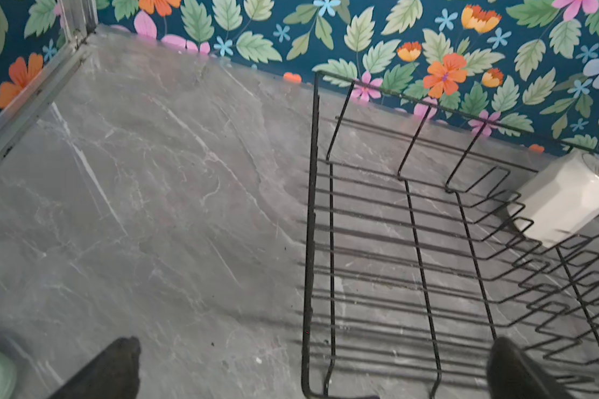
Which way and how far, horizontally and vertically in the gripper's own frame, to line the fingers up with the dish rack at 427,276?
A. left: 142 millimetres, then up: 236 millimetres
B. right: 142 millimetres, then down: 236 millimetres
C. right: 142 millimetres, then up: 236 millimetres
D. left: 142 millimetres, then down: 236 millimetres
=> B
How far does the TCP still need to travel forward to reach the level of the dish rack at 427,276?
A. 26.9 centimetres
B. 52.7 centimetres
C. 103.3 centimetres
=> A
